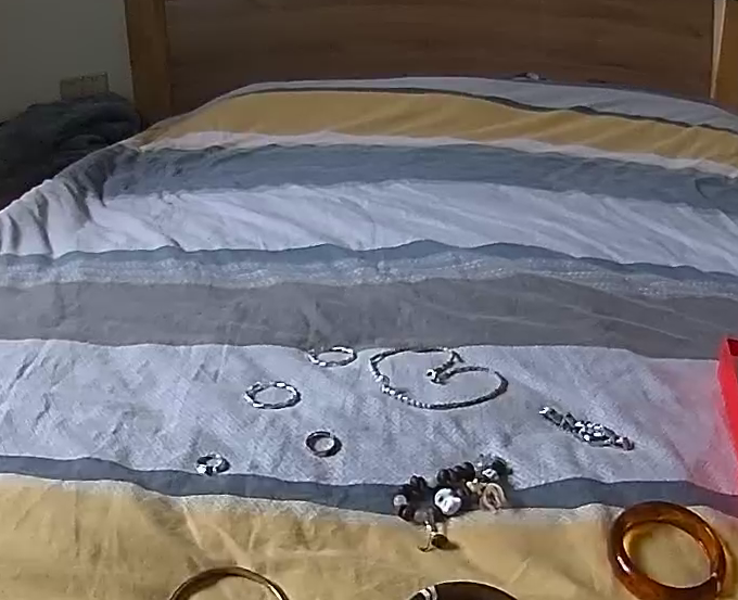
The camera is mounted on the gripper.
Tell me how far into the scene the wooden headboard near x=435, y=32 sits, measured from the camera. No need to be exact.
Roughly 185 cm from the viewpoint.

The spot at x=579, y=497 or the wide bed near x=408, y=265, which one's closer?
The spot at x=579, y=497.

What is the Euclidean distance between the wide bed near x=408, y=265 and the wooden headboard near x=435, y=32? No need to be exact.
I'd say 135 cm.

From this vantage point, how far off is the spot at x=243, y=384? No need to be exact.
About 52 cm from the camera.

